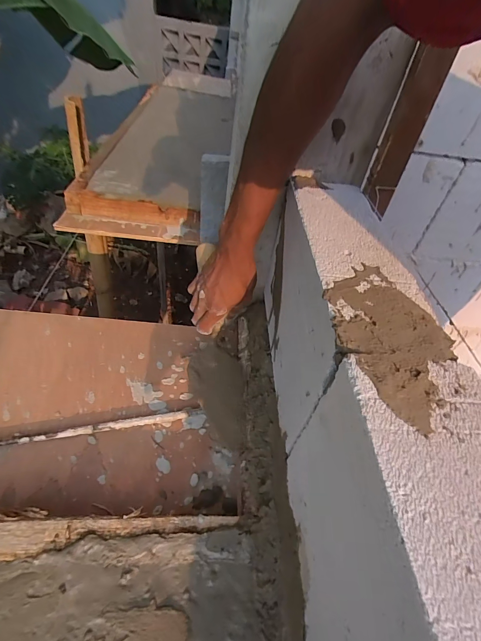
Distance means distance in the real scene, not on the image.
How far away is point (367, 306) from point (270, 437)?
227 mm

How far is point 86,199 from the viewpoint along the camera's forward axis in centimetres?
85.2

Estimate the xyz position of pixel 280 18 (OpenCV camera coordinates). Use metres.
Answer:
(0.041, -0.305, 0.323)

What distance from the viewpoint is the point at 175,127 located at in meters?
1.438

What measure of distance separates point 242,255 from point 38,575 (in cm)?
39.9

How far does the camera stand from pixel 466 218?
65.2cm

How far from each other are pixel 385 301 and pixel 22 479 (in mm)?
477

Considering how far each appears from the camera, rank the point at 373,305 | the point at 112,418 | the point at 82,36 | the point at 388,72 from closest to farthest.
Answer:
the point at 373,305, the point at 388,72, the point at 112,418, the point at 82,36

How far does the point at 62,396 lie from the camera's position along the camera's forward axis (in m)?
0.494

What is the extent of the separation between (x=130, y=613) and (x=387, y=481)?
28.9cm

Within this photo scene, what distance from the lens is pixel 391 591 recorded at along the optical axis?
154 mm

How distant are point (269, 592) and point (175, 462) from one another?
19.3cm

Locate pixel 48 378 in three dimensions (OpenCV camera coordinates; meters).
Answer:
(-0.306, 0.094, 0.512)

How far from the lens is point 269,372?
452mm

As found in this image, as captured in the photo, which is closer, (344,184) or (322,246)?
(322,246)

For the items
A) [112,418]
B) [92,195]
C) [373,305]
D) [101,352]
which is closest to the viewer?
[373,305]

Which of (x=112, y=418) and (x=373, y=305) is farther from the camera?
(x=112, y=418)

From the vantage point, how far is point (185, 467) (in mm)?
446

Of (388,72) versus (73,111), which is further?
(73,111)

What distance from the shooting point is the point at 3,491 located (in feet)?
1.295

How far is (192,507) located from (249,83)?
51.6 centimetres

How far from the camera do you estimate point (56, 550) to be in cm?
31.8

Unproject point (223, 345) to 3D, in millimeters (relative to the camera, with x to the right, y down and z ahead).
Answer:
(-33, 48, 613)
